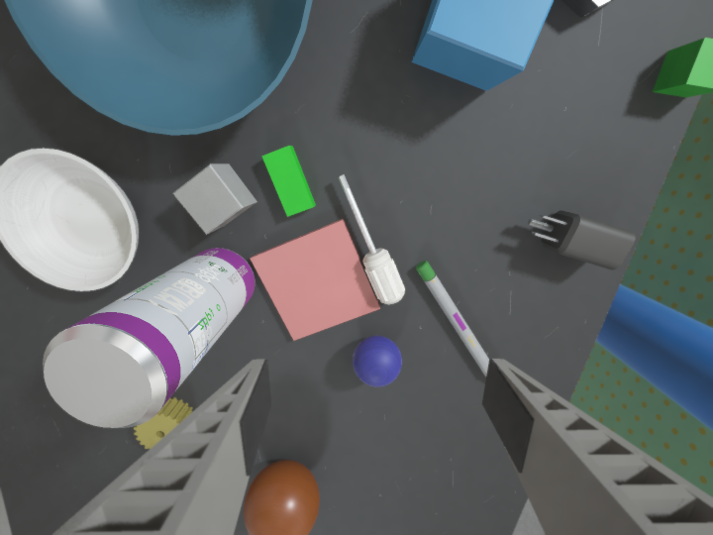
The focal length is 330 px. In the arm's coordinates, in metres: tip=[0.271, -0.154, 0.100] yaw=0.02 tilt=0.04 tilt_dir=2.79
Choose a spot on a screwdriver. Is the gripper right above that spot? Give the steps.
Screwdriver: at (376, 260)
Going straight down, the gripper lands at: (368, 260)
Offset right in the image: about 0.006 m
Offset up in the image: about 0.001 m
Image right, in the arm's axes = (cos(yaw), sin(yaw)) = (cos(0.02), sin(0.02)) = (1.000, 0.020)
Image up, in the arm's axes = (-sin(yaw), cos(yaw)) = (-0.020, 1.000)
Move = offset right * image right + offset up * image up = 0.006 * (1.000, 0.020) + 0.001 * (-0.020, 1.000) = (0.006, 0.001) m
New position = tip + move = (0.271, -0.154) + (0.006, 0.001) = (0.277, -0.153) m
Distance to move = sqrt(0.006^2 + 0.001^2) = 0.006 m
Lined up (within 0.02 m)? 0.006 < 0.02, so yes
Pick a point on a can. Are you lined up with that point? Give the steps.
Can: at (146, 341)
Going straight down, the gripper lands at: (368, 260)
Offset right in the image: about -0.097 m
Offset up in the image: about -0.005 m
Image right, in the arm's axes = (cos(yaw), sin(yaw)) = (cos(0.02), sin(0.02)) = (1.000, 0.020)
Image up, in the arm's axes = (-sin(yaw), cos(yaw)) = (-0.020, 1.000)
Move = offset right * image right + offset up * image up = -0.097 * (1.000, 0.020) + (-0.005) * (-0.020, 1.000) = (-0.097, -0.007) m
New position = tip + move = (0.271, -0.154) + (-0.097, -0.007) = (0.174, -0.161) m
Distance to move = sqrt((-0.097)^2 + (-0.007)^2) = 0.097 m
Lined up (within 0.02 m)? 0.097 >= 0.02, so no
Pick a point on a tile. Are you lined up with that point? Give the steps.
Tile: at (316, 280)
Going straight down, the gripper lands at: (368, 260)
Offset right in the image: about -0.040 m
Offset up in the image: about -0.021 m
Image right, in the arm's axes = (cos(yaw), sin(yaw)) = (cos(0.02), sin(0.02)) = (1.000, 0.020)
Image up, in the arm's axes = (-sin(yaw), cos(yaw)) = (-0.020, 1.000)
Move = offset right * image right + offset up * image up = -0.040 * (1.000, 0.020) + (-0.021) * (-0.020, 1.000) = (-0.040, -0.022) m
New position = tip + move = (0.271, -0.154) + (-0.040, -0.022) = (0.231, -0.176) m
Distance to move = sqrt((-0.040)^2 + (-0.022)^2) = 0.046 m
Lined up (within 0.02 m)? 0.046 >= 0.02, so no
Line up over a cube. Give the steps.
Cube: at (480, 39)
Going straight down, the gripper lands at: (368, 260)
Offset right in the image: about 0.054 m
Offset up in the image: about 0.129 m
Image right, in the arm's axes = (cos(yaw), sin(yaw)) = (cos(0.02), sin(0.02)) = (1.000, 0.020)
Image up, in the arm's axes = (-sin(yaw), cos(yaw)) = (-0.020, 1.000)
Move = offset right * image right + offset up * image up = 0.054 * (1.000, 0.020) + 0.129 * (-0.020, 1.000) = (0.051, 0.130) m
New position = tip + move = (0.271, -0.154) + (0.051, 0.130) = (0.322, -0.024) m
Distance to move = sqrt(0.051^2 + 0.130^2) = 0.140 m
Lined up before the move (within 0.02 m)? 0.140 >= 0.02, so no
